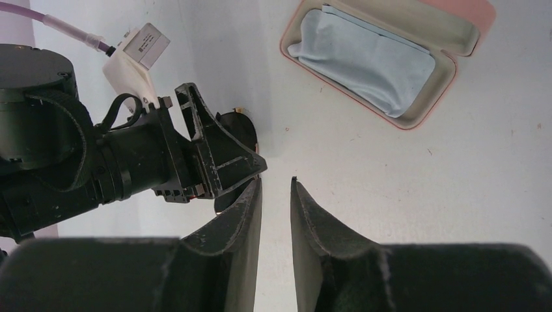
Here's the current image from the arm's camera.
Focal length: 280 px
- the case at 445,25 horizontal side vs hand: Right
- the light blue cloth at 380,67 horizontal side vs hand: Right
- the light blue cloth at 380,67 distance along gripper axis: 0.141 m
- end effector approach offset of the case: 0.108 m
